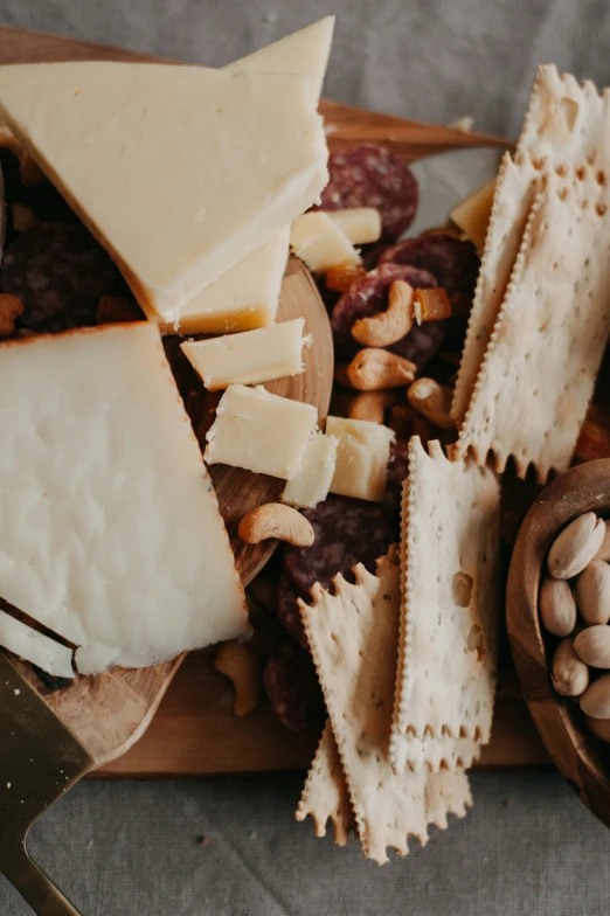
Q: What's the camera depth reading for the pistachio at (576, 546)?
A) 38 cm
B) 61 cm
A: A
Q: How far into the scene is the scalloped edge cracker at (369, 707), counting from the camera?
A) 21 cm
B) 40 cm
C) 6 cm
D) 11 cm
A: B
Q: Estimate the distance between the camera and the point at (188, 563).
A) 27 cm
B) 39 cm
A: B
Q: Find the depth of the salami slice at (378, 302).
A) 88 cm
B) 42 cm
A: B
